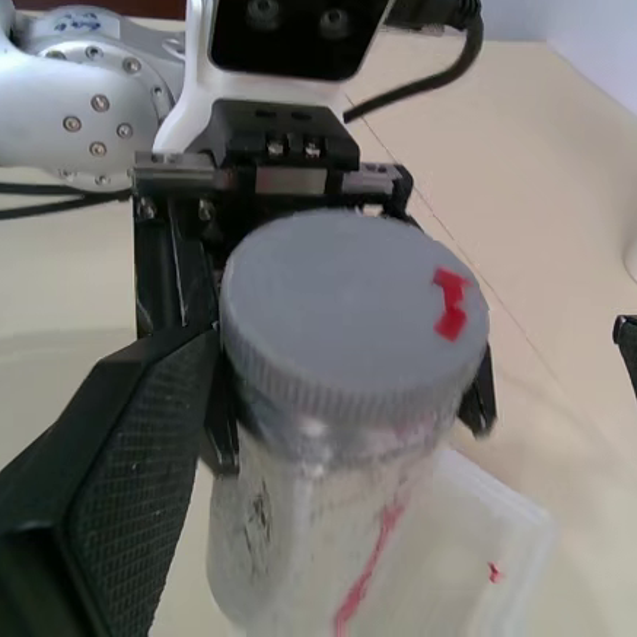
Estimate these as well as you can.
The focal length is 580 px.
Compute the depth of the grey lid at pixel (333, 301) in camera coordinates. In millimeters, please. No need to be exact.
Answer:
The depth is 96 mm.
the grey lid at pixel (333, 301), width
In millimeters, please. No need to be exact.
Answer:
It measures about 45 mm.
